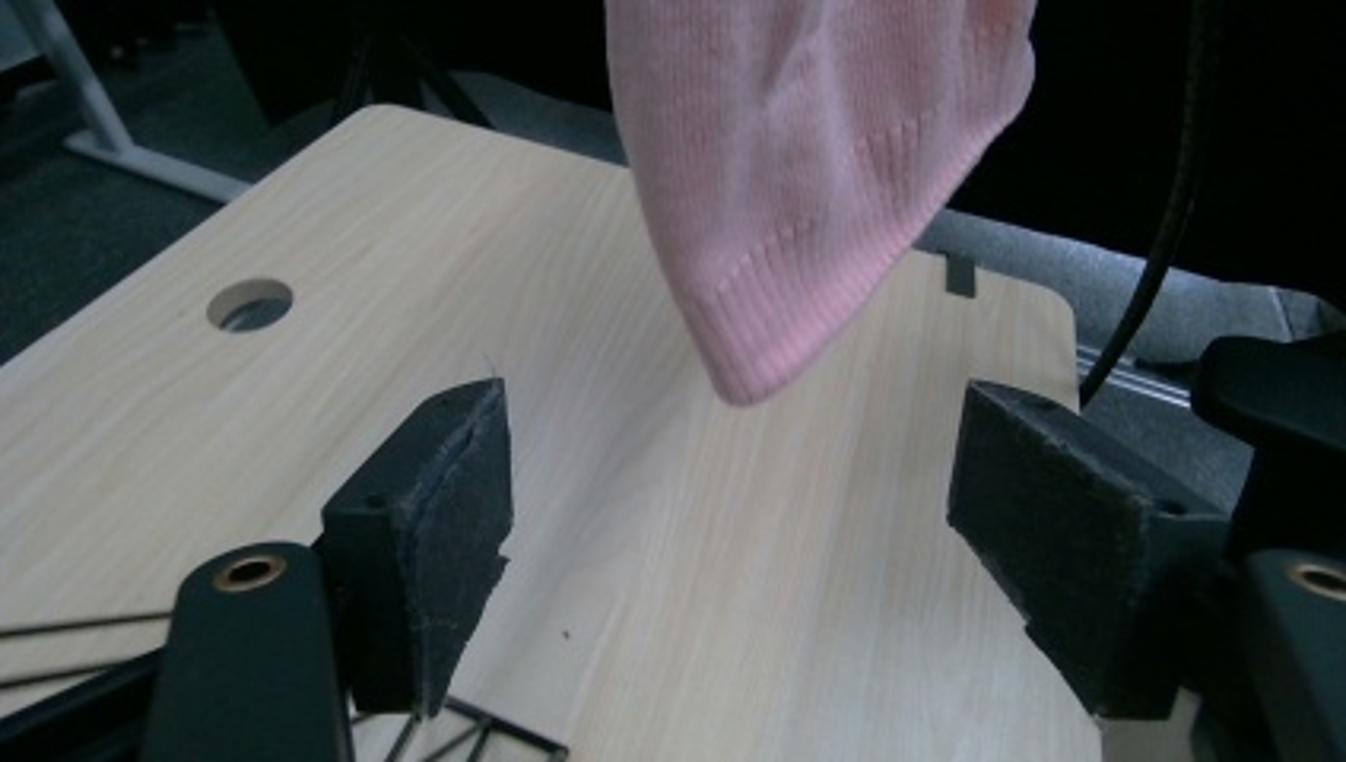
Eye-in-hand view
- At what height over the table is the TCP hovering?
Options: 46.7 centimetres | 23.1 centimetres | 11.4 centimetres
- 23.1 centimetres
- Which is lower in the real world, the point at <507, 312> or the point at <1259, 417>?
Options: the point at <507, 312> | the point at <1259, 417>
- the point at <507, 312>
